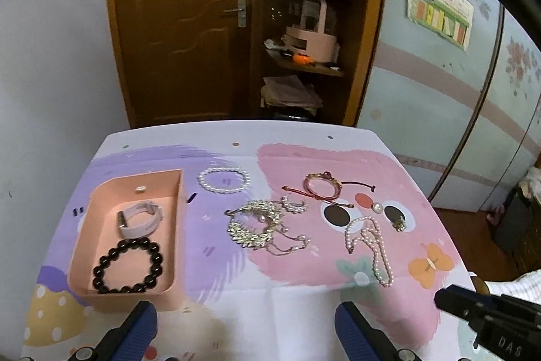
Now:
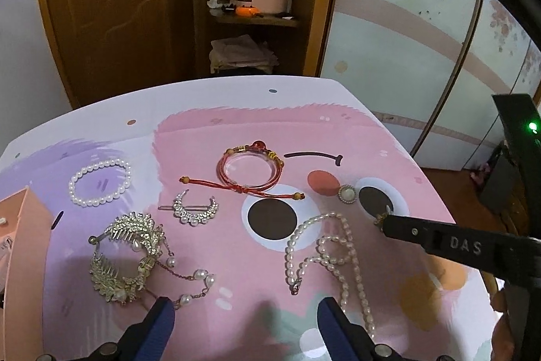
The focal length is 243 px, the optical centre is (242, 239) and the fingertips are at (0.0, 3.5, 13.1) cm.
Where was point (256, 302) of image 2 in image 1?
[332, 255]
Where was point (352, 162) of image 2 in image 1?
[381, 190]
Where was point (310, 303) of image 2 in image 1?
[358, 259]
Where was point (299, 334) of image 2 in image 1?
[354, 273]
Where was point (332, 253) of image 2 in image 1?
[369, 237]
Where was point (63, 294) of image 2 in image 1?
[204, 242]
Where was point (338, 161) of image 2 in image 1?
[373, 189]
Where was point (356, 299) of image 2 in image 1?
[382, 262]
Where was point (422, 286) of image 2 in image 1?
[422, 263]
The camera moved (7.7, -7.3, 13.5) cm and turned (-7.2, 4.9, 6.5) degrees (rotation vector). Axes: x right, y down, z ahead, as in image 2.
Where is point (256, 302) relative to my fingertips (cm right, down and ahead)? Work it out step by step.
Match in image 1: (332, 255)
Lens distortion: small
Without the rotation = (332, 255) rotated by (7.2, -4.9, -6.5) degrees = (309, 216)
Shift in y = 216 - 302 = -86 px
Pixels from centre = 216 - 239 = -23 px
Depth = (focal length * move down - pixels from centre * move ahead) / shift = (243 * (-7.3) - (-23) * 13.5) / (-86) = (-1773.9 - (-310.5)) / (-86) = -1463.4 / (-86) = 17.0 cm
Right of the camera: about 1.0 cm
Down from the camera: about 4.6 cm
Offset = (right, down, depth) - fingertips = (1.0, 4.6, 17.0) - (0.0, 3.5, 13.1) = (1.0, 1.1, 3.9) cm
If I closed now, would that point be between the fingertips? no
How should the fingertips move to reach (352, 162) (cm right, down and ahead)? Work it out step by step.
Match in image 1: (381, 190)
Lens distortion: too large to triangulate
Depth by eye: about 24.6 cm
Right of the camera: about 12.5 cm
Down from the camera: about -8.7 cm
Offset = (right, down, depth) - fingertips = (12.5, -8.7, 24.6) - (0.0, 3.5, 13.1) = (12.5, -12.2, 11.5) cm
If I closed now, would that point be between the fingertips? no
